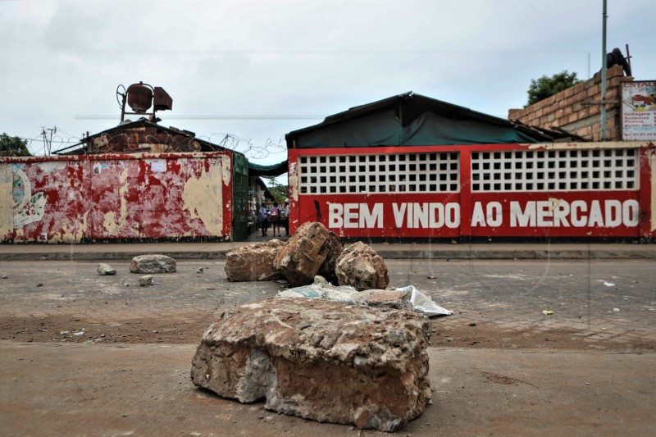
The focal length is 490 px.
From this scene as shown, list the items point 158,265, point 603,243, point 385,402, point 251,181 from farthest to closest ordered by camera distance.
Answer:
point 251,181, point 603,243, point 158,265, point 385,402

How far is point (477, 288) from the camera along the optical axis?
6281mm

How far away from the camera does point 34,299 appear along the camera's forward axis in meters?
5.61

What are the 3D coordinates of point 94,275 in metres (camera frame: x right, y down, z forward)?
(-3.62, 0.89, 7.53)

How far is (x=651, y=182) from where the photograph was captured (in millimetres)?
12562

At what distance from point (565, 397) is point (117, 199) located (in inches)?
549

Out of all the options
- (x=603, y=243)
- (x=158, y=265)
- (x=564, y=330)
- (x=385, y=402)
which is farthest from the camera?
(x=603, y=243)

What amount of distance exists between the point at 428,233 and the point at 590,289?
7.04 meters

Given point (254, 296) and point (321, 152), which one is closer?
point (254, 296)

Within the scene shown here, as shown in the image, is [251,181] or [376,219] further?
[251,181]

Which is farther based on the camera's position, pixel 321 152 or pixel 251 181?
pixel 251 181

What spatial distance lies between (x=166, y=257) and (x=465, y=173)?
831 centimetres

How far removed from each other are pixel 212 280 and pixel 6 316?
9.01 feet

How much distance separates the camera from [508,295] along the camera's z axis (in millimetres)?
5750

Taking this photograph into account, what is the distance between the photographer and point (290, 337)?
2.30 m

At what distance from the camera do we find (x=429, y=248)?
1156cm

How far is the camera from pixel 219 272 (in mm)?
8000

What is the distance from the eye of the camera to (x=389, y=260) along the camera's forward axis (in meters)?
10.4

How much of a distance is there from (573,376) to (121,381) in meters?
2.57

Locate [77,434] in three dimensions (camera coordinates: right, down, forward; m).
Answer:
(-1.06, 0.91, 2.05)

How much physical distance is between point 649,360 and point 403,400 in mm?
2076

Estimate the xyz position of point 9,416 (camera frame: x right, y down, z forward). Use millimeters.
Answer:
(-1459, 909, 2223)

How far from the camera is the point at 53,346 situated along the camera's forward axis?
3.50 meters
